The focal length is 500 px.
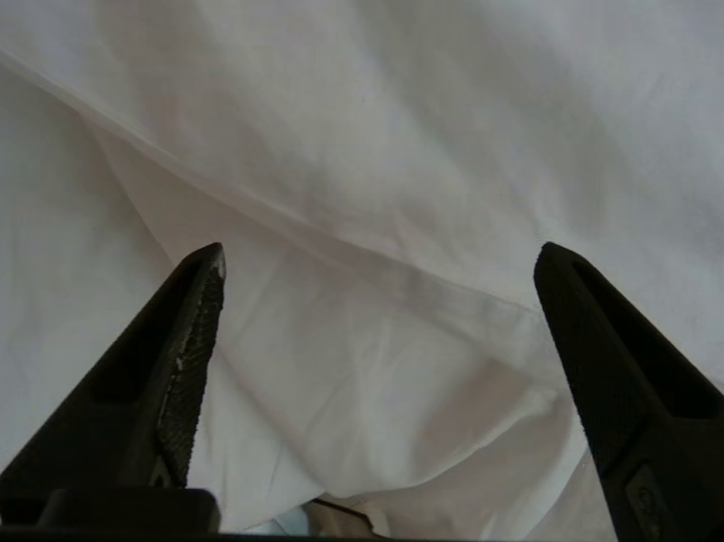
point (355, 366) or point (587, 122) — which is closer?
point (587, 122)

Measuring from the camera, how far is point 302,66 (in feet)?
0.41

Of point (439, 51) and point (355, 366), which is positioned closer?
point (439, 51)

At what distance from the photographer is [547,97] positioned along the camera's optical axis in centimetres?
13.5

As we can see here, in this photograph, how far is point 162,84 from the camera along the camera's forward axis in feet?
0.41

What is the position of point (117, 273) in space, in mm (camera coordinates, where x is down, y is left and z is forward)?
(1, 91, 181)

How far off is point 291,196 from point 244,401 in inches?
4.45

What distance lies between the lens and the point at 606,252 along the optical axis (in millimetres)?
152

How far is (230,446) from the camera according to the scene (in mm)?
211

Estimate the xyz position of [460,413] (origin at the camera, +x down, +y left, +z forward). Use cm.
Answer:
(5.8, -4.0, 20.4)

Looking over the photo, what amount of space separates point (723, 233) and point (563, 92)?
0.07m

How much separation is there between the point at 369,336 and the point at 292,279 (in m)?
0.04

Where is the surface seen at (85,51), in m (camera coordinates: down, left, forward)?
(-0.057, 0.071, 0.126)

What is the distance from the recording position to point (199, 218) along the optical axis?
0.17m

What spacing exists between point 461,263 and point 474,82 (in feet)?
0.16

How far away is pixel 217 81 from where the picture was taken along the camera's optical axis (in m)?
0.12

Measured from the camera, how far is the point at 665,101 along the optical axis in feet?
0.46

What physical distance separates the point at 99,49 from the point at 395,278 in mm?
100

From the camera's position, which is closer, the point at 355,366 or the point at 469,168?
the point at 469,168

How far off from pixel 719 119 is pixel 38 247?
216 millimetres

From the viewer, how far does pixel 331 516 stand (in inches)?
10.06
